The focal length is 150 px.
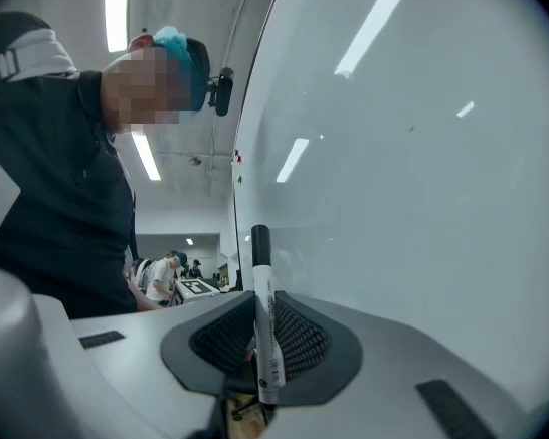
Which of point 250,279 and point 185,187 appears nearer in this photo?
point 250,279

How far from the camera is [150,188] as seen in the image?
260.5 centimetres

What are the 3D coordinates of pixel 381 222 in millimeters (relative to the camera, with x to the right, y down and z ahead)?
(65, 2, 83)

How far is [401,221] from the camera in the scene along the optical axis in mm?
71

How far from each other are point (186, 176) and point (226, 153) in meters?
0.949

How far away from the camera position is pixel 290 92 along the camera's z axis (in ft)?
0.572

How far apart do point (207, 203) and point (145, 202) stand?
1450 mm

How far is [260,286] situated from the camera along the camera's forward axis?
0.383ft

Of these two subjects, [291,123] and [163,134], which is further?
[163,134]

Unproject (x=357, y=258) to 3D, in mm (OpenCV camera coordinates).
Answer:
(60, 28, 101)

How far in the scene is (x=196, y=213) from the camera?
328.8cm

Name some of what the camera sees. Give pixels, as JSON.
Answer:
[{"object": "whiteboard", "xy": [429, 186]}]

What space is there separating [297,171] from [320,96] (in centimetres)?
8.4

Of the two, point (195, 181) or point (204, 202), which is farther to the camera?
point (204, 202)

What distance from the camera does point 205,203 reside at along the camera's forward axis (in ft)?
11.164

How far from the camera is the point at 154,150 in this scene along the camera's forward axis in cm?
174.0

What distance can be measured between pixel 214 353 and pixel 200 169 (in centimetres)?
280.3

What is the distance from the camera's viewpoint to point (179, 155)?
195.9 cm
